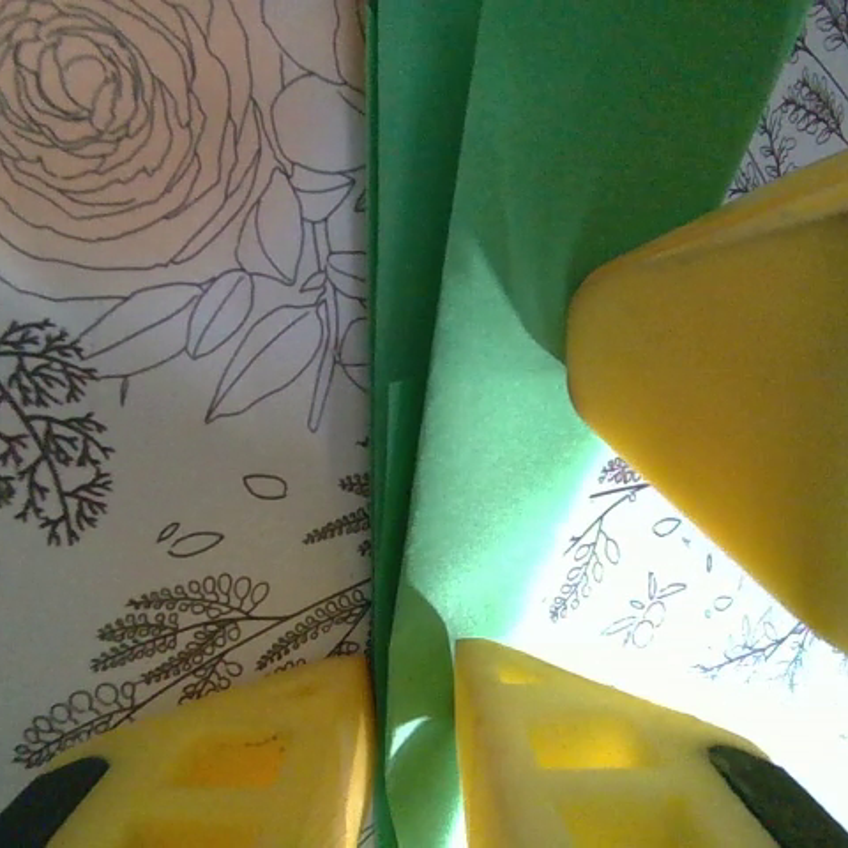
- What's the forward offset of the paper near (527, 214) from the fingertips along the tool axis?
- 1.7 cm
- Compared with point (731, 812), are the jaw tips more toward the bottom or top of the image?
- top
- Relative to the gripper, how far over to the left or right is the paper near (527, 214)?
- right by 1.5 cm
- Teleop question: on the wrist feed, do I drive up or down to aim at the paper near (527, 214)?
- up
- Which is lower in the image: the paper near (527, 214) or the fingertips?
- the fingertips
